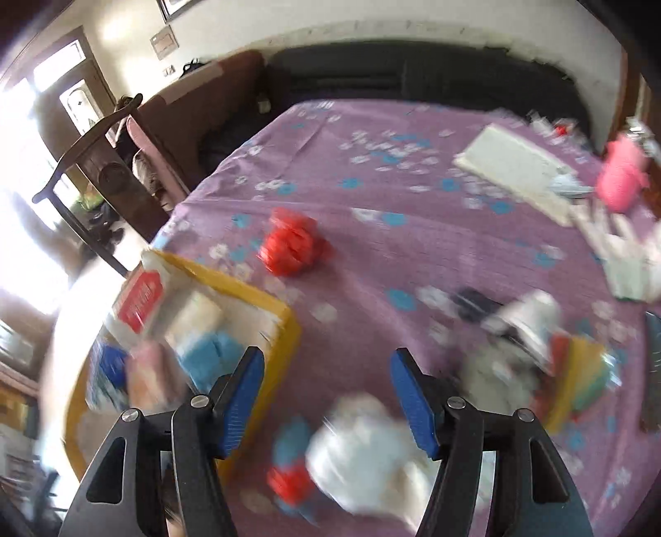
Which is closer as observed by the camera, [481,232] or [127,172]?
[481,232]

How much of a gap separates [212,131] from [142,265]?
126.7cm

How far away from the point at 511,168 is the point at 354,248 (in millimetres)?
292

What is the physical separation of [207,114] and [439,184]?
4.384 ft

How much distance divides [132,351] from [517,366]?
35.9cm

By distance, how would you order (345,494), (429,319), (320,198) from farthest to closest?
(320,198) > (429,319) > (345,494)

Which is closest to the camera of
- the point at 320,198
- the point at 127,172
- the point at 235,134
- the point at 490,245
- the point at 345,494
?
the point at 345,494

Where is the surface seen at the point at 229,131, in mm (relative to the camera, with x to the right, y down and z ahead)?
(-529, -840, 1125)

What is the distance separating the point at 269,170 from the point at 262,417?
0.348 m

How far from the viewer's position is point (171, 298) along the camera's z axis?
252 millimetres

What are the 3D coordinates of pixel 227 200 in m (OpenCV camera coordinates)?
(-0.147, -0.127, 0.341)

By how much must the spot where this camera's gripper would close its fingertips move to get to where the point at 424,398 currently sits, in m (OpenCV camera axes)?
(0.033, 0.003, -0.051)

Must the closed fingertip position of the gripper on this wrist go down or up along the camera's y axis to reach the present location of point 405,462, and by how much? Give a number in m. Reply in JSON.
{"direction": "down", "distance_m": 0.071}

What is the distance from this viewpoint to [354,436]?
0.129 metres

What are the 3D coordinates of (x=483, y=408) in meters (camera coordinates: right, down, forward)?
(0.095, 0.075, 0.119)

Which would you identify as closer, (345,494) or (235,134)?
(345,494)

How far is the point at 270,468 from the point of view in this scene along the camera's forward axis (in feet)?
0.540

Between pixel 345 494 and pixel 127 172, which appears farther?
pixel 127 172

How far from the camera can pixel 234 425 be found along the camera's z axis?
7.3 centimetres

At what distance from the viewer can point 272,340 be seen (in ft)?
0.577

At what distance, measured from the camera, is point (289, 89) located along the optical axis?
1.148 m

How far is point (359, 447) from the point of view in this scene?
0.402ft

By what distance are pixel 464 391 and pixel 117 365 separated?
31.9cm

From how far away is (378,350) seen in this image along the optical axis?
201mm

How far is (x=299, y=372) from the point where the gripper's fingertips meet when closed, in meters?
0.087

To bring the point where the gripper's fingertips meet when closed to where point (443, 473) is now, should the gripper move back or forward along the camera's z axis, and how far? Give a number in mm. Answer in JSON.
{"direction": "back", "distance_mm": 82}

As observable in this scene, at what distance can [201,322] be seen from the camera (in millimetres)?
221
